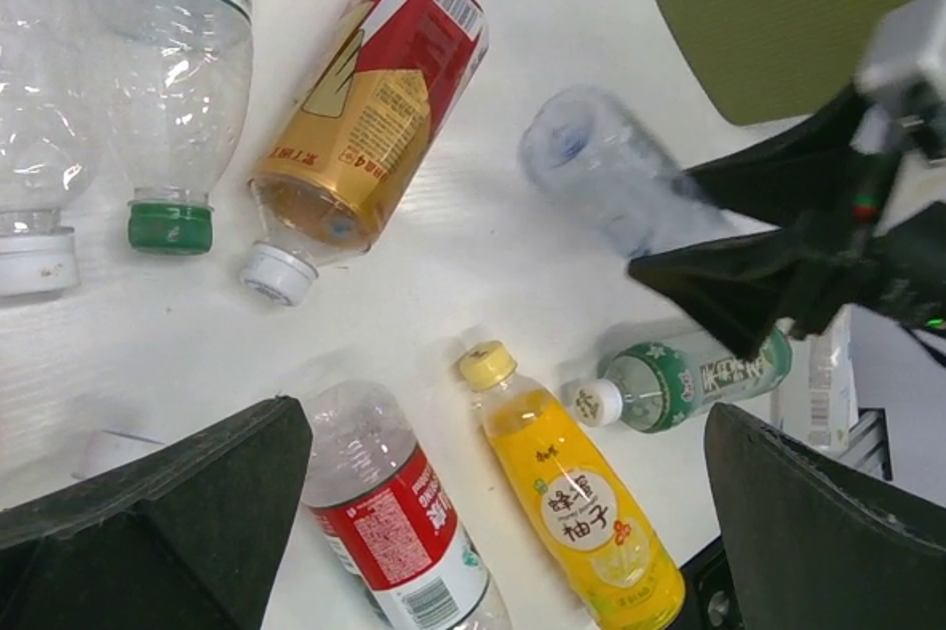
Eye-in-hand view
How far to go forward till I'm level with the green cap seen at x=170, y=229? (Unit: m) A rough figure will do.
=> 0.13 m
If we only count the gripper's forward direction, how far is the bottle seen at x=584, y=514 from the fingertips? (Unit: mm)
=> 101 mm
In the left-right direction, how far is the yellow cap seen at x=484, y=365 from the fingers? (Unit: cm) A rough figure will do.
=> left by 2 cm
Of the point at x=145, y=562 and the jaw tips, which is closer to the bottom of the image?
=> the point at x=145, y=562
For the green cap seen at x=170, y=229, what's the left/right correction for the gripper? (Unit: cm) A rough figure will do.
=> left by 14 cm
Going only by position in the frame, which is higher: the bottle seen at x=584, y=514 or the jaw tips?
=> the jaw tips
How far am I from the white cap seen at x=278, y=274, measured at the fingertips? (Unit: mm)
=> 197 mm
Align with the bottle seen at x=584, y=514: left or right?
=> right
